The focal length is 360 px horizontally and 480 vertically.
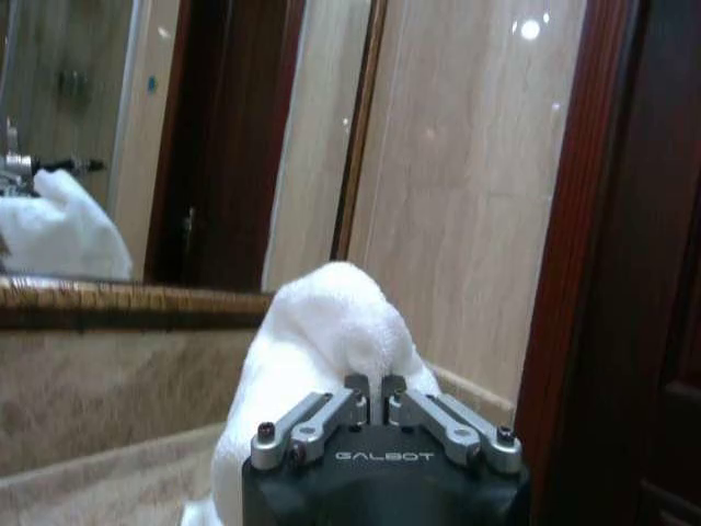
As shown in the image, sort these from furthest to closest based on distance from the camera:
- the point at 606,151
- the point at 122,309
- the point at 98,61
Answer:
the point at 98,61, the point at 606,151, the point at 122,309

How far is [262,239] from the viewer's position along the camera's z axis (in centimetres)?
109.8

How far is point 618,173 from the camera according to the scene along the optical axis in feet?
2.15

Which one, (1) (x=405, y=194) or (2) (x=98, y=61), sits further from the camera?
(2) (x=98, y=61)

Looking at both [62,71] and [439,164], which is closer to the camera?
[439,164]

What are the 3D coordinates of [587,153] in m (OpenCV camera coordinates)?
(0.388, -0.143, 0.593)

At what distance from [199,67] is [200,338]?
1.23 metres

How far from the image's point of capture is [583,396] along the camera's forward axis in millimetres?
661

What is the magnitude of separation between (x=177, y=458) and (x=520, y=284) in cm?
60.8

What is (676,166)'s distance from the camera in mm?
616

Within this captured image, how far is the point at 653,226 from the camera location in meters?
0.63

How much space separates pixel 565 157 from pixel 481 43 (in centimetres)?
27.3

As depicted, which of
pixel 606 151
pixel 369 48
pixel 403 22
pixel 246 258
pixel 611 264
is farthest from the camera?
pixel 246 258

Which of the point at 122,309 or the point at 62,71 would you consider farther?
the point at 62,71

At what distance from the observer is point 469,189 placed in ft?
2.43

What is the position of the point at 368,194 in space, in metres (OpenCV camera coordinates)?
(0.031, -0.135, 0.879)

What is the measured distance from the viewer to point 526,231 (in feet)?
2.19

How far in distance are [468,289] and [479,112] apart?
28.0 centimetres

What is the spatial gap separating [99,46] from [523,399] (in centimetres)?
251.1

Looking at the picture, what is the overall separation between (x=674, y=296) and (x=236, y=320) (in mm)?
742

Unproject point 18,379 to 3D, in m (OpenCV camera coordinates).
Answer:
(-0.370, 0.092, 0.387)

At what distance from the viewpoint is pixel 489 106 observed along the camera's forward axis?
2.396ft

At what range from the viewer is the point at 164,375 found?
0.51 meters
